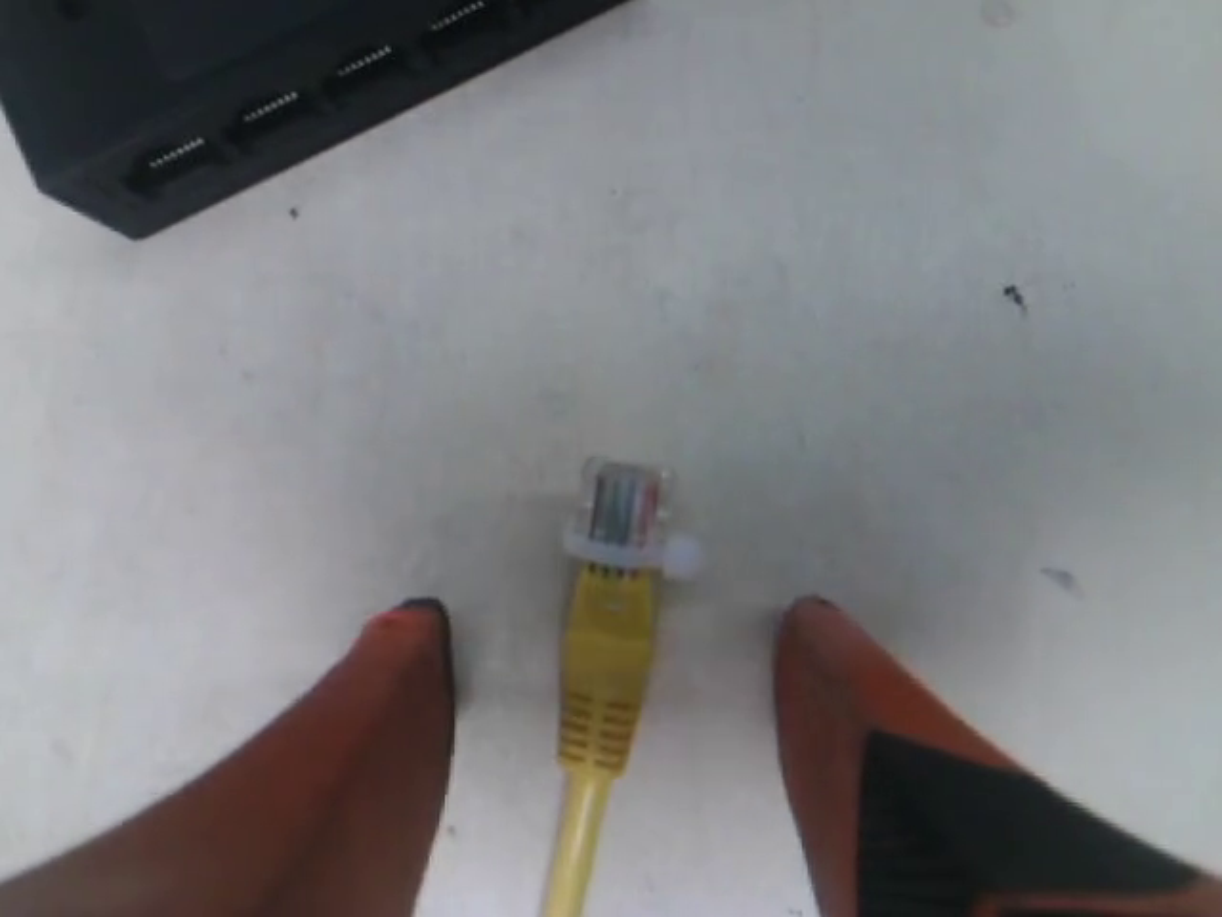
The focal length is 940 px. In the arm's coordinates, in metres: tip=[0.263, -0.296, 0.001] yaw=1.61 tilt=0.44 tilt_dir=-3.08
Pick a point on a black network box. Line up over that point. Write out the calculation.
Black network box: pixel (149, 109)
Where the gripper would land: (621, 667)
Offset right in the picture ≈ -0.057 m
Offset up in the picture ≈ 0.068 m
Picture right, in the arm's axes = (cos(yaw), sin(yaw)) = (cos(1.61), sin(1.61)) = (-0.039, 0.999)
Picture up, in the arm's axes = (-sin(yaw), cos(yaw)) = (-0.999, -0.039)
Move = offset right × picture right + offset up × picture up = -0.057 × (-0.039, 0.999) + 0.068 × (-0.999, -0.039) = (-0.066, -0.060) m
New position = tip + move = (0.263, -0.296) + (-0.066, -0.060) = (0.197, -0.356) m
Length of the move = √((-0.066)² + (-0.060)²) = 0.089 m
Already lined up (within 0.02 m)? 0.089 ≥ 0.02, so no
